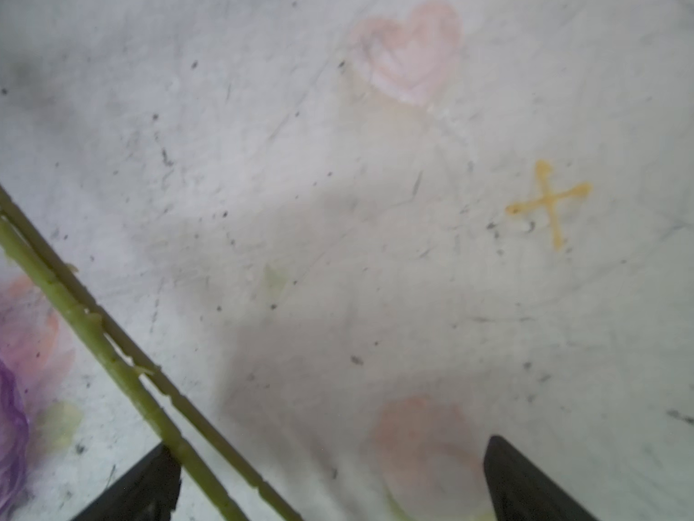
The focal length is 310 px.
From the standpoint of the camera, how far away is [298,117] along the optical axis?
0.116 m

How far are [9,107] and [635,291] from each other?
24.6 cm

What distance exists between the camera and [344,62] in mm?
116

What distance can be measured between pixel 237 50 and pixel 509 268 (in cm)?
12.5

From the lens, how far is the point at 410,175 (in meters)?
0.112

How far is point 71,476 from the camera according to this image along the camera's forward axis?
11.4 cm

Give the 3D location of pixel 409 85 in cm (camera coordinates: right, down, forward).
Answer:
(2.2, -5.8, 11.4)

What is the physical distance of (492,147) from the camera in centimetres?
11.1

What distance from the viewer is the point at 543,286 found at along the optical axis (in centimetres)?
10.8

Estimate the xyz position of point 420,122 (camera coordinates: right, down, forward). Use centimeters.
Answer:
(2.6, -4.5, 11.3)

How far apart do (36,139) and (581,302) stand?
8.49 inches

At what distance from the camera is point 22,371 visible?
0.117 meters

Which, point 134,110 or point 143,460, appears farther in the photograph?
point 134,110

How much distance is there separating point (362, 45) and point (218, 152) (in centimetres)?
6.5

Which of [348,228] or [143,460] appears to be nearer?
[143,460]

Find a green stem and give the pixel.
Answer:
(43, 269)

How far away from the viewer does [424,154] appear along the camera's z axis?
0.112 metres
